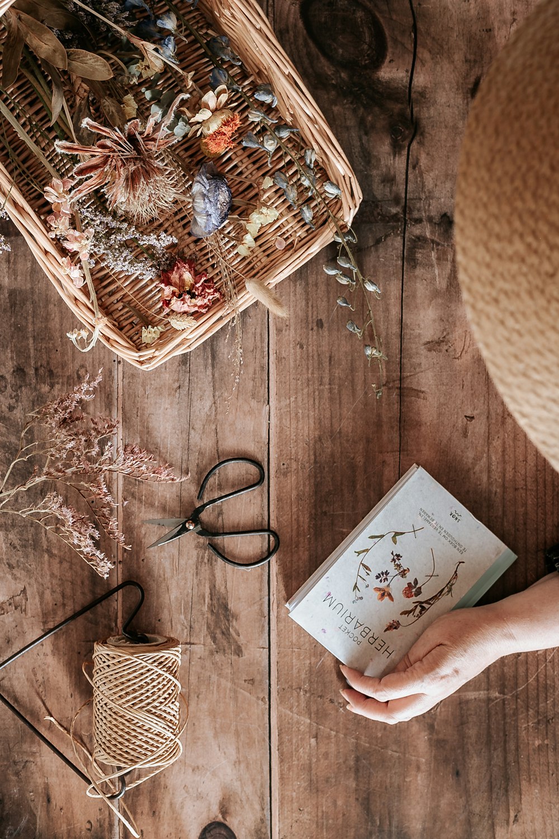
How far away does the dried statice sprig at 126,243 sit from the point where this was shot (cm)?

71.5cm

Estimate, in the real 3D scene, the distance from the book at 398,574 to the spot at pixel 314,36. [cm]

49.7cm

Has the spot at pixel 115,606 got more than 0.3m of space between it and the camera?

yes

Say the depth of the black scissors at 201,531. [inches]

30.4in

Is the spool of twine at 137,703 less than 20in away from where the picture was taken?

no

